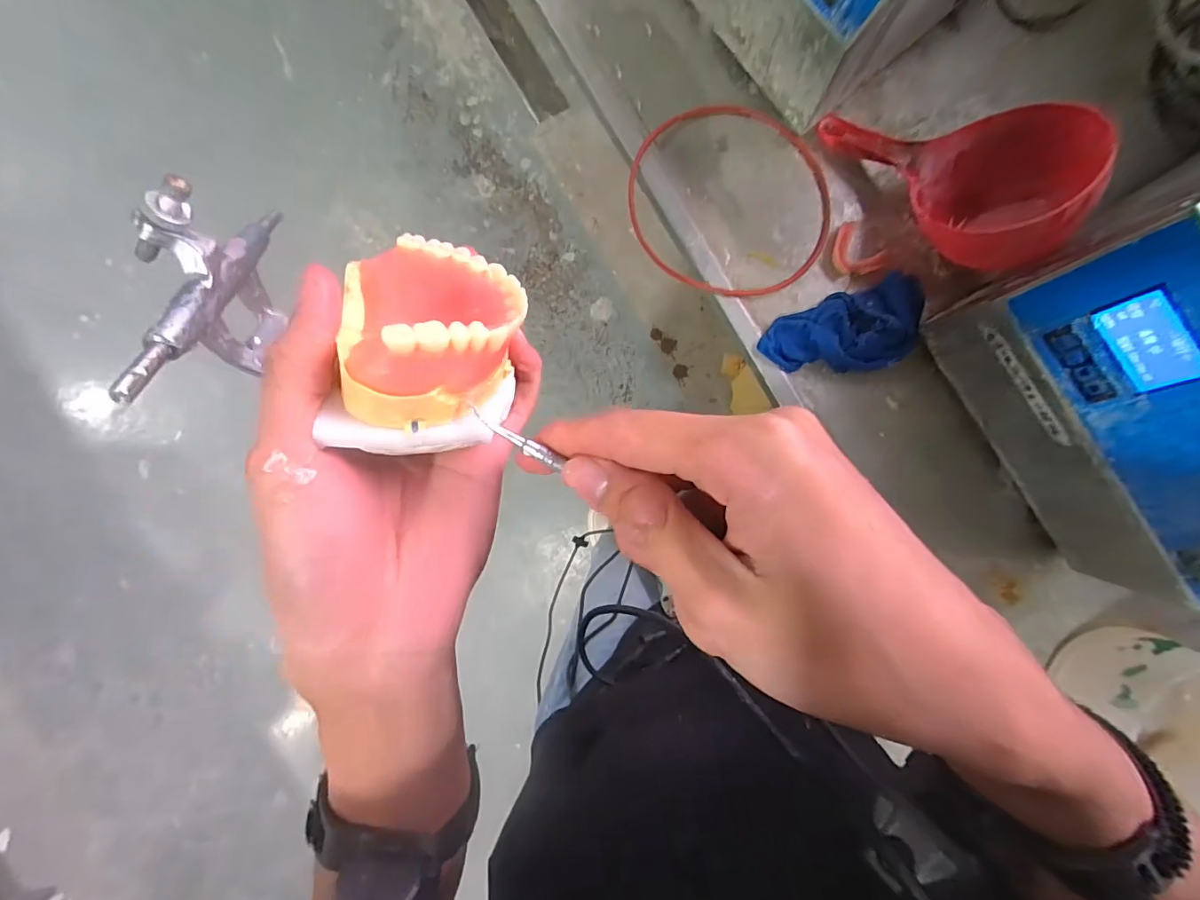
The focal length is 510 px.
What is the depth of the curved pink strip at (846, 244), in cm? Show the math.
Opposite edges: (831, 252), (888, 252)
Physical span ≈ 6.2 cm
Apparent span = 888 − 831 = 57 px
Distance from the camera = focal length × physical span / apparent span = 510 × 6.2 / 57 = 55.5 cm
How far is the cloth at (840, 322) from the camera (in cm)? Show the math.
Opposite edges: (760, 354), (923, 295)
Physical span ≈ 18.8 cm
Apparent span = √((923 − 760)² + (354 − 295)²) = 173 px
Distance from the camera = focal length × physical span / apparent span = 510 × 18.8 / 173 = 55.4 cm
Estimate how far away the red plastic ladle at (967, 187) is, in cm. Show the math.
Opposite edges: (822, 144), (1116, 127)
Physical span ≈ 29.3 cm
Apparent span = √((1116 − 822)² + (144 − 127)²) = 294 px
Distance from the camera = focal length × physical span / apparent span = 510 × 29.3 / 294 = 50.8 cm
